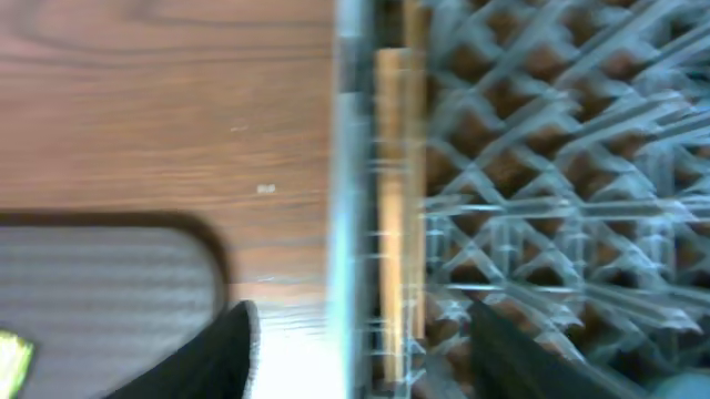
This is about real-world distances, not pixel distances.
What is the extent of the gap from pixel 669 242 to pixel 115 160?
1.362 feet

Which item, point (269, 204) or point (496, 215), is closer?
point (496, 215)

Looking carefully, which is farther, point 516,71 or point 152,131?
point 152,131

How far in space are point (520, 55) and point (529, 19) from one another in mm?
27

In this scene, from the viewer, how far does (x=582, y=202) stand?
248 mm

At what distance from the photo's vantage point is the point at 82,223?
0.948 feet

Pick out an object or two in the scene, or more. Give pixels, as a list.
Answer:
- chopsticks (387, 200)
- rack wall (348, 166)

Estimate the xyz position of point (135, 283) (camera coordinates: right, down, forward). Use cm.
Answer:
(-16.9, 6.7, 28.0)

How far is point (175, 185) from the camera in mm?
286

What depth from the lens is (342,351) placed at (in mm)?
168

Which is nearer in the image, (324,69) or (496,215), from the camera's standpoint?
(496,215)

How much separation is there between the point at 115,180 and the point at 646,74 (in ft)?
1.328

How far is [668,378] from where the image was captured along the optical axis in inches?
8.94

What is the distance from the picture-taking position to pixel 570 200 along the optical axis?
9.77 inches

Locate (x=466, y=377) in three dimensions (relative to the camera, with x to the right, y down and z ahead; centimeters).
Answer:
(8.2, 12.9, 25.7)

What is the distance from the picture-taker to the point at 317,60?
0.285m

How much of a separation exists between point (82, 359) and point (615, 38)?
0.468m

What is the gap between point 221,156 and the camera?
0.286 metres
